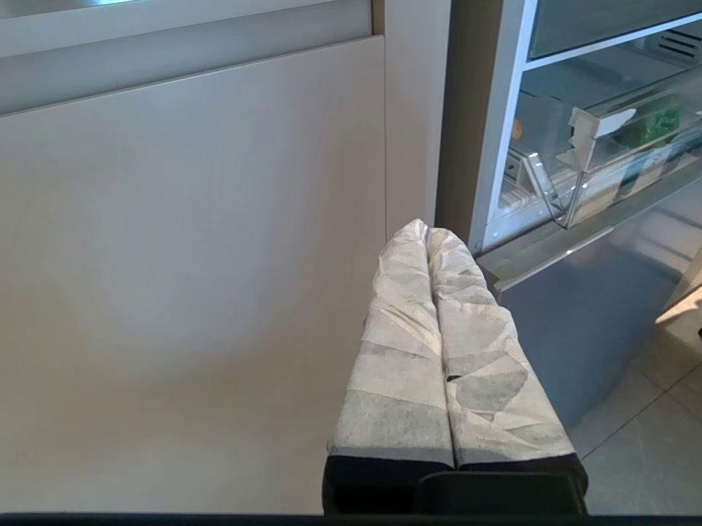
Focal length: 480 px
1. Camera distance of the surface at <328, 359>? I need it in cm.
Approximately 56.9 cm.
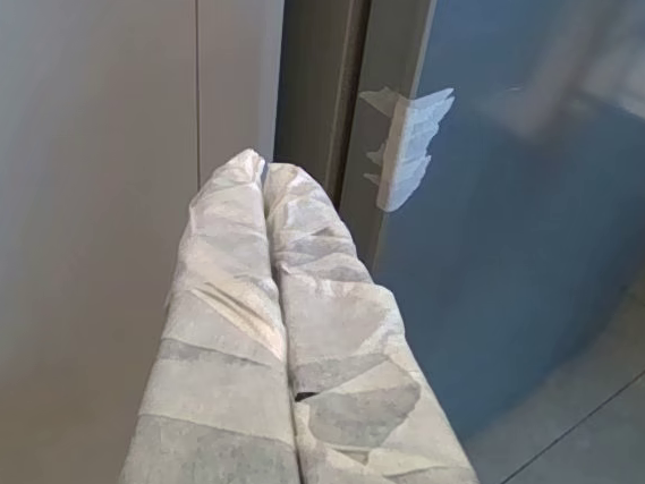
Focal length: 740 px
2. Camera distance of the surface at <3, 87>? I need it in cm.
Approximately 34.7 cm.
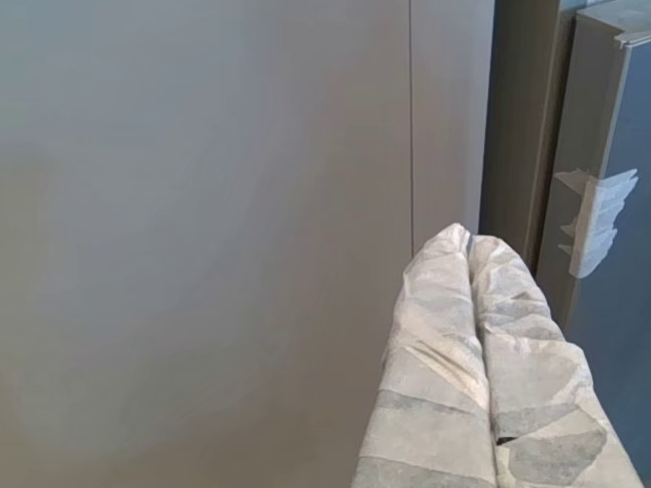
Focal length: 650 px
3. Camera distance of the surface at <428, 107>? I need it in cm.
Approximately 43.3 cm.
